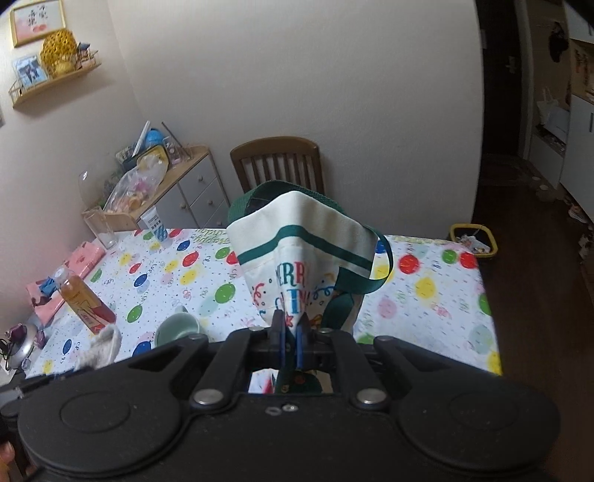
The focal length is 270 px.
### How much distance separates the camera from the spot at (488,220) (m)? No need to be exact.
1.56 metres

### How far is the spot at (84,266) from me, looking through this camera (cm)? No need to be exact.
74 centimetres

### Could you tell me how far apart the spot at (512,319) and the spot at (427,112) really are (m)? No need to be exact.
1.06 metres

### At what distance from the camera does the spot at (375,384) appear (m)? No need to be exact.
0.06 metres

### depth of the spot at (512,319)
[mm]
1015 millimetres

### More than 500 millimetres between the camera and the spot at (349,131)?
yes

